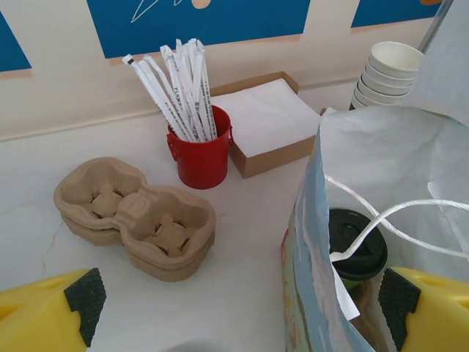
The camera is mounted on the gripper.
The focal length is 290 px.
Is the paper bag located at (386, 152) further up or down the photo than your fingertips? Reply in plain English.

In the photo, the paper bag located at (386, 152) appears further up.

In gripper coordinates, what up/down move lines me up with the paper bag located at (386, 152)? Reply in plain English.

Move 3.0 cm down.

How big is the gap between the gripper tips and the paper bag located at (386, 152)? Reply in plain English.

Around 24.8 cm to the paper bag.

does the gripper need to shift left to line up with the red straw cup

yes

